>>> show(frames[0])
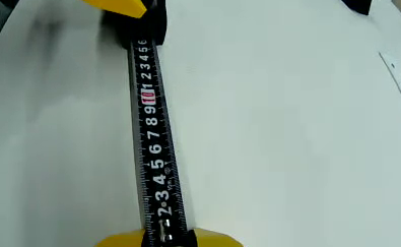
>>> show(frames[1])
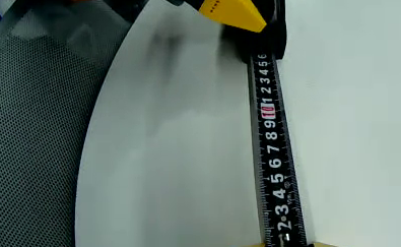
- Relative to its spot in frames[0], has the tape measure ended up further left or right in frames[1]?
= right
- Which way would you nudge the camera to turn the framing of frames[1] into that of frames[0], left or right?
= right
